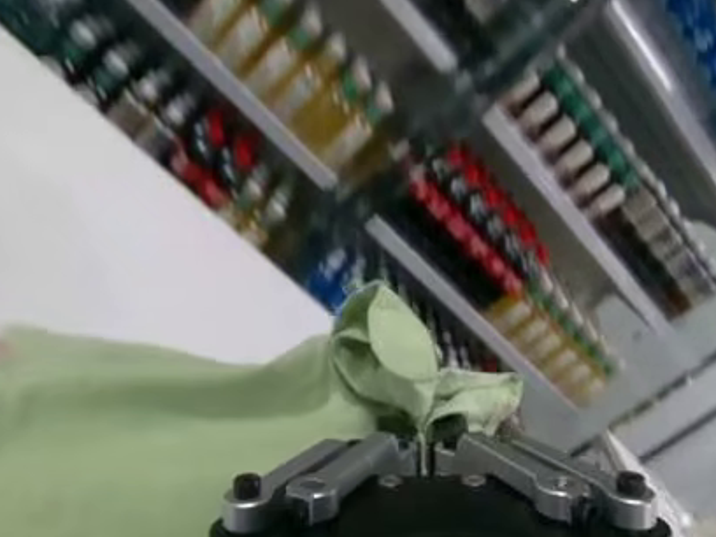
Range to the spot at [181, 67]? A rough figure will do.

The camera sees the spot at [181, 67] at a depth of 55 in.

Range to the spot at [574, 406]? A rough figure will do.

The camera sees the spot at [574, 406] at a depth of 64 in.

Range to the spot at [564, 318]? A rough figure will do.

The camera sees the spot at [564, 318] at a depth of 59 in.

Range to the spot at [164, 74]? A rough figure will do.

The camera sees the spot at [164, 74] at a depth of 52 in.

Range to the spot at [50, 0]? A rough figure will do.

The camera sees the spot at [50, 0] at a depth of 44 in.

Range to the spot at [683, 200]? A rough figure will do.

The camera sees the spot at [683, 200] at a depth of 68 in.

